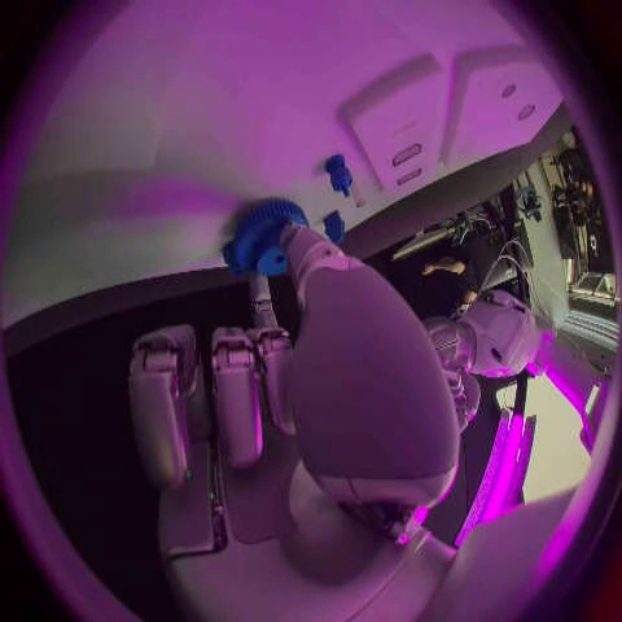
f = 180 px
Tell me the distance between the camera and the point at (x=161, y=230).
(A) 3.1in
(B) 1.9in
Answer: (A) 3.1in
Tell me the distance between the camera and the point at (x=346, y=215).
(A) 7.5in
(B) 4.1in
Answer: (A) 7.5in
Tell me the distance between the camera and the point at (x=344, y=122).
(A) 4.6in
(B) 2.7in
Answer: (B) 2.7in
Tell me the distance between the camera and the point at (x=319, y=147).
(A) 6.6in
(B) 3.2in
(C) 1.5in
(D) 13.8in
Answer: (B) 3.2in
